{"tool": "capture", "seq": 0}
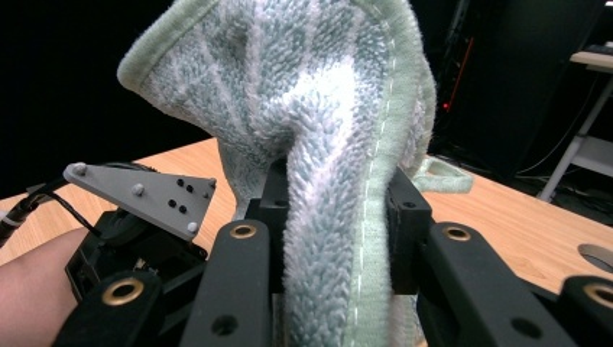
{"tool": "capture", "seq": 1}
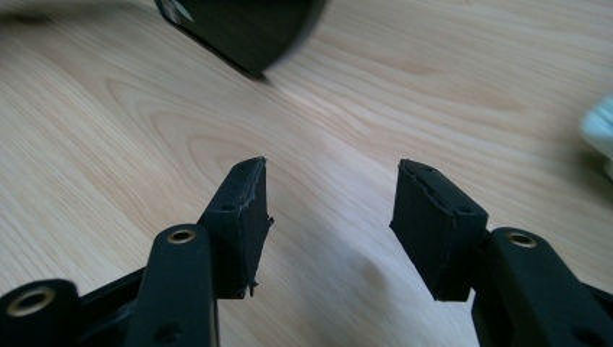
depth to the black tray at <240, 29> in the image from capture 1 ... 172 millimetres
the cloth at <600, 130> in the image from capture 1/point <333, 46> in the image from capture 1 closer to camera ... The cloth at <600, 130> in the image from capture 1
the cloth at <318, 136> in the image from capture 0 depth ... 82 millimetres
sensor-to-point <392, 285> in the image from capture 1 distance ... 118 millimetres
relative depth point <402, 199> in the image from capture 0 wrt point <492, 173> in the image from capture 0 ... -1571 millimetres
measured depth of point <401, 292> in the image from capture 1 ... 117 millimetres
